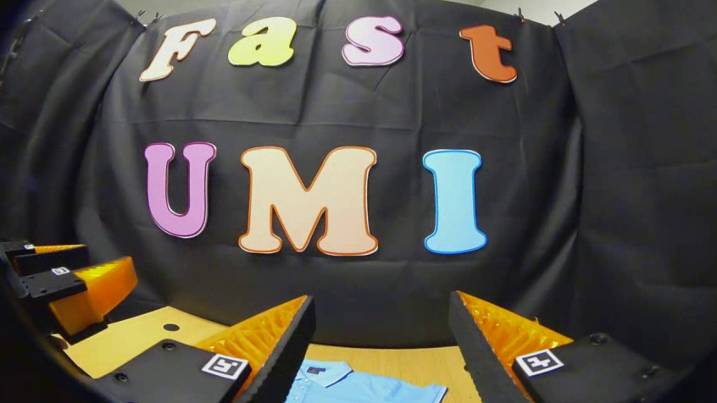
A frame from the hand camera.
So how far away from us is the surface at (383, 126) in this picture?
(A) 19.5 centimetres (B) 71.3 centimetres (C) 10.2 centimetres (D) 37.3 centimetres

B

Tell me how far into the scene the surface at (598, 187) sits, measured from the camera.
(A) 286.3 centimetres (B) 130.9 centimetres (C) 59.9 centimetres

C

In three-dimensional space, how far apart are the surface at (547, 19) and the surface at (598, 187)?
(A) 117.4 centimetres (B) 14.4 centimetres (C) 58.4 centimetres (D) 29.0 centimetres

A

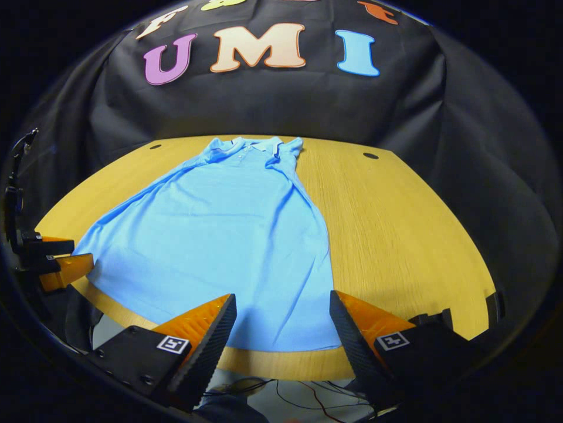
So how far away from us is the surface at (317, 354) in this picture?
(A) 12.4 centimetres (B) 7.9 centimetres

A

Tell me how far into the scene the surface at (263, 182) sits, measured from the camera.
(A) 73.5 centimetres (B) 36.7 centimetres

B

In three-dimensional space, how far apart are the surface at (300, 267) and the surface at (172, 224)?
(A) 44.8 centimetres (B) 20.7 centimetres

B

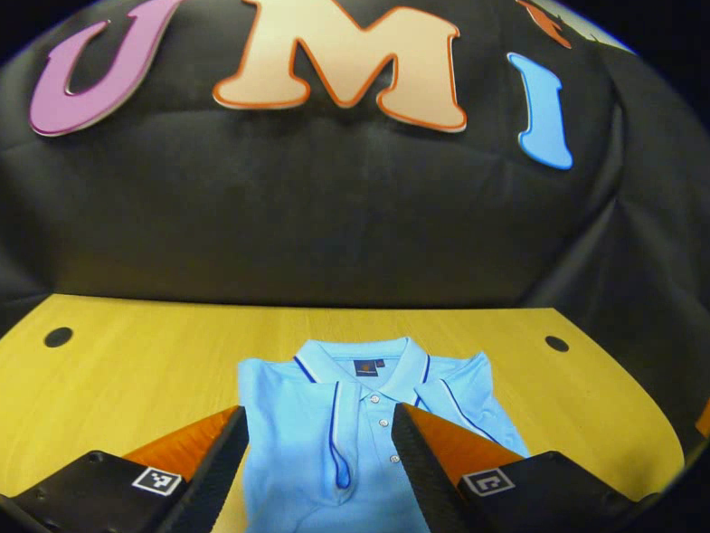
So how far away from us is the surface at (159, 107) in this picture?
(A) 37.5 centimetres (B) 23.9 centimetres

B

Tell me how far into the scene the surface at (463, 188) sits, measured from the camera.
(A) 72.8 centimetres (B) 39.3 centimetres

B

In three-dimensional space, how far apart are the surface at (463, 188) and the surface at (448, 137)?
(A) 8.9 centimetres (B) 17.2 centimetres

A

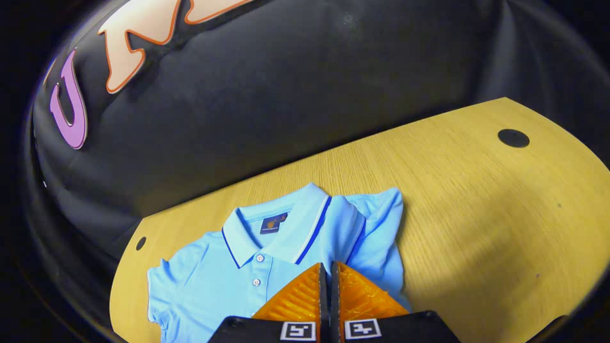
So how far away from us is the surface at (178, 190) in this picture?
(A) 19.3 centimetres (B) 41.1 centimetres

B

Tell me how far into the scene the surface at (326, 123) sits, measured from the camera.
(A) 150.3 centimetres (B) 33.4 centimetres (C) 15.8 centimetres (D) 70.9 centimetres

B

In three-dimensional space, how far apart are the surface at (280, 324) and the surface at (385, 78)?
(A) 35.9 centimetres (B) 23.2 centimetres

A

